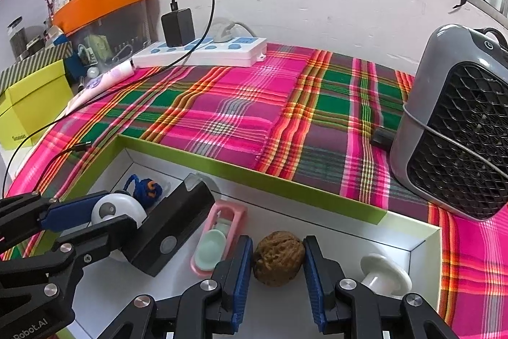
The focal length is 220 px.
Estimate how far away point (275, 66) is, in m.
0.28
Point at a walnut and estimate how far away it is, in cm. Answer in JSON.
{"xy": [279, 254], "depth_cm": 10.2}
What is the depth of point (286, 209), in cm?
13.5
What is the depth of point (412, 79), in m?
0.29
